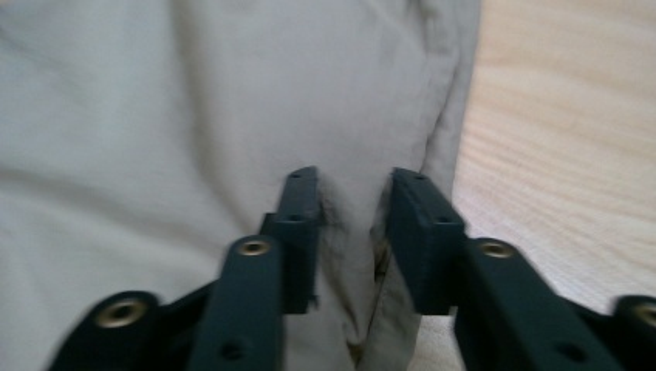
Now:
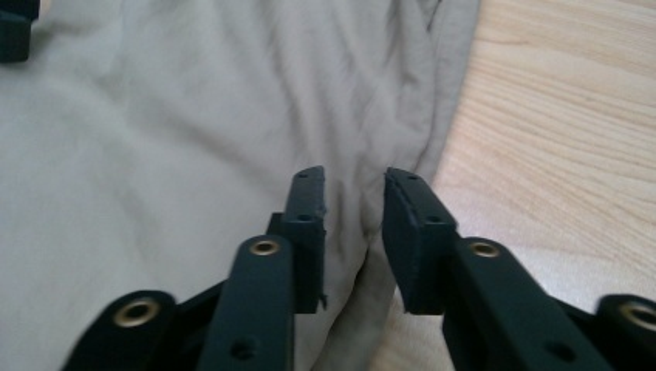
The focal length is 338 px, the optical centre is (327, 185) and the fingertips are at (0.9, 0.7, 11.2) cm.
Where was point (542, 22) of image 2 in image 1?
[525, 36]
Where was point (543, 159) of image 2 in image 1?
[528, 195]
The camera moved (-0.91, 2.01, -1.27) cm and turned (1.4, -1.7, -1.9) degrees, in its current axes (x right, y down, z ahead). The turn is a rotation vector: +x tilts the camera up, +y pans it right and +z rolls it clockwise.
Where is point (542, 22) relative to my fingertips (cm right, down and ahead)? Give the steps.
In image 1: (525, 36)
Lens distortion: small
With the camera's turn undone = (525, 36) rotated by (-1.4, 1.7, 1.9) degrees = (541, 50)
Parallax in y = 50 − 22 = 28 px
Pixels from centre = 50 − 185 = -135 px
Depth = (focal length × move down − pixels from centre × move ahead) ÷ parallax = (338 × 2.01 − (-135) × (-1.27)) ÷ 28 = (679.38 − 171.45) ÷ 28 = 507.93 ÷ 28 = 18.1 cm
Right of the camera ≈ 11.7 cm
Down from the camera ≈ -8.9 cm
Offset = (right, down, depth) − fingertips = (11.7, -8.9, 18.1) − (0.9, 0.7, 11.2) = (10.8, -9.6, 6.9) cm
Between the fingers? no
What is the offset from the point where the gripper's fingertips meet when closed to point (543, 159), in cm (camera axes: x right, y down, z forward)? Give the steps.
In image 1: (528, 195)
Lens distortion: small
With the camera's turn undone = (528, 195) rotated by (-1.4, 1.7, 1.9) degrees = (541, 210)
Parallax in y = 210 − 159 = 51 px
Pixels from centre = 210 − 185 = 25 px
Depth = (focal length × move down − pixels from centre × move ahead) ÷ parallax = (338 × 2.01 − 25 × (-1.27)) ÷ 51 = (679.38 − (-31.75)) ÷ 51 = 711.13 ÷ 51 = 13.9 cm
Right of the camera = (x − centre x) × depth ÷ focal length = (543 − 327) × 13.9 ÷ 338 = 8.9 cm
Down from the camera = (y − centre y) × depth ÷ focal length = (159 − 185) × 13.9 ÷ 338 = -1.1 cm
Offset = (right, down, depth) − fingertips = (8.9, -1.1, 13.9) − (0.9, 0.7, 11.2) = (8.0, -1.8, 2.7) cm
Between the fingers? no
